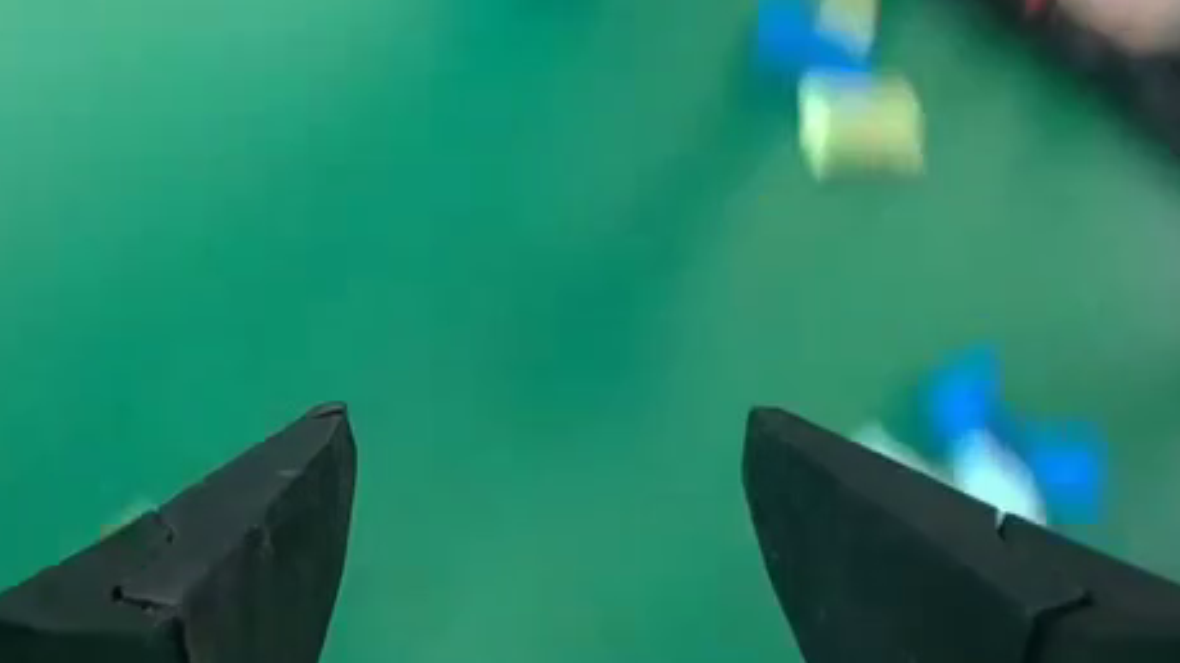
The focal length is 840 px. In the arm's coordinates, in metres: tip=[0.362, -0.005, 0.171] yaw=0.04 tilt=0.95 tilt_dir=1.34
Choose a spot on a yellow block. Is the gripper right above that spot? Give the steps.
Yellow block: at (862, 111)
Where the gripper would land: (322, 641)
Offset right in the picture ≈ 0.262 m
Offset up in the picture ≈ 0.278 m
Picture right, in the arm's axes = (cos(yaw), sin(yaw)) = (cos(0.04), sin(0.04)) = (0.999, 0.040)
Picture up, in the arm's axes = (-sin(yaw), cos(yaw)) = (-0.040, 0.999)
Move = offset right · picture right + offset up · picture up = 0.262 · (0.999, 0.040) + 0.278 · (-0.040, 0.999) = (0.251, 0.288) m
Target = tip + move = (0.362, -0.005) + (0.251, 0.288) = (0.613, 0.283) m
Length of the move = √(0.251² + 0.288²) = 0.382 m
Lined up (within 0.02 m)? 0.382 ≥ 0.02, so no
